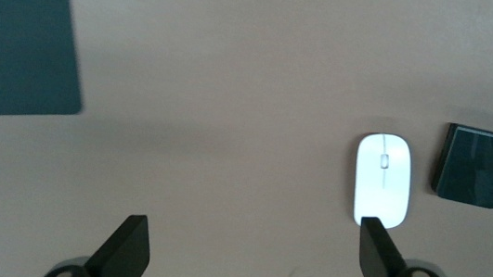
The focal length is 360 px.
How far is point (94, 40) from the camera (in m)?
0.398
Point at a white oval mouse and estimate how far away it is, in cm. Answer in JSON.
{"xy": [384, 179], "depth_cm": 38.1}
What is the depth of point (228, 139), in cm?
41.0
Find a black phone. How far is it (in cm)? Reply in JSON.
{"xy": [476, 164], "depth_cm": 38.9}
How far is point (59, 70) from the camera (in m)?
0.406
